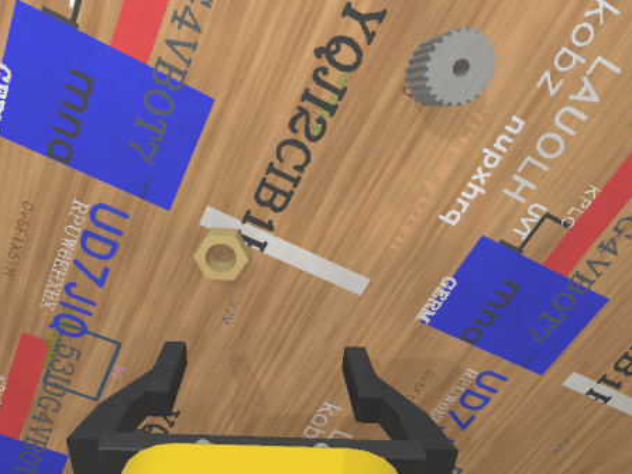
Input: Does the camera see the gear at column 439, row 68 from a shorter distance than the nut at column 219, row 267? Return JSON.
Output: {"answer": true}
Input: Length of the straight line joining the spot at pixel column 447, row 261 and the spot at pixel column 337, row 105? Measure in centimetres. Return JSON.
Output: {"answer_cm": 11.2}
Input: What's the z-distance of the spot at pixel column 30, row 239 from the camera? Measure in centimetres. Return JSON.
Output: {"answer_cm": 18.4}
